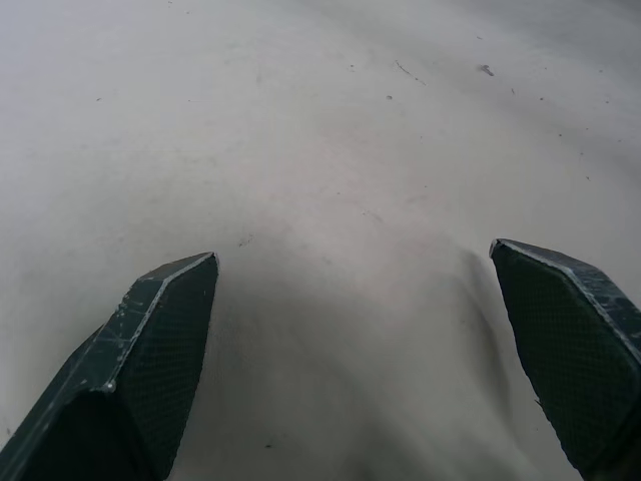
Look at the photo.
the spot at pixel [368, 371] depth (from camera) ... 9.4 cm
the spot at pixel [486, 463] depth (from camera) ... 8.5 cm
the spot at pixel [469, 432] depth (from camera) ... 8.8 cm
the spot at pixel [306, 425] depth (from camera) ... 8.8 cm
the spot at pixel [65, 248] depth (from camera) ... 10.6 cm
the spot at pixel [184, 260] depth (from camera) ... 8.8 cm
